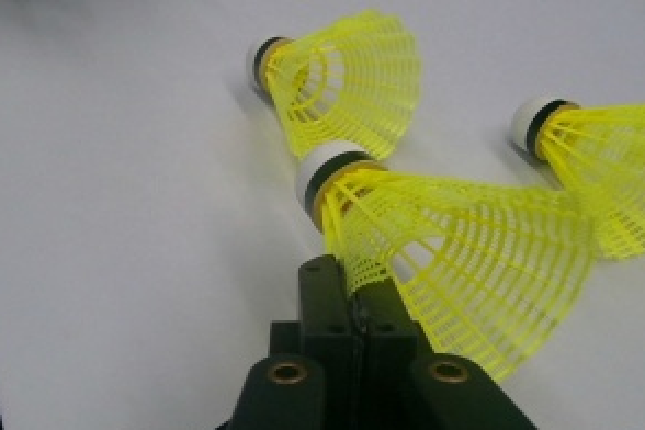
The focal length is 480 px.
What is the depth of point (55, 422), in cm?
13.1
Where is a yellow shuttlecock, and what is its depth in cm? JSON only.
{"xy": [641, 159], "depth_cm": 19.5}
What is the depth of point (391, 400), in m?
0.08
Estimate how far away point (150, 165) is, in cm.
19.6
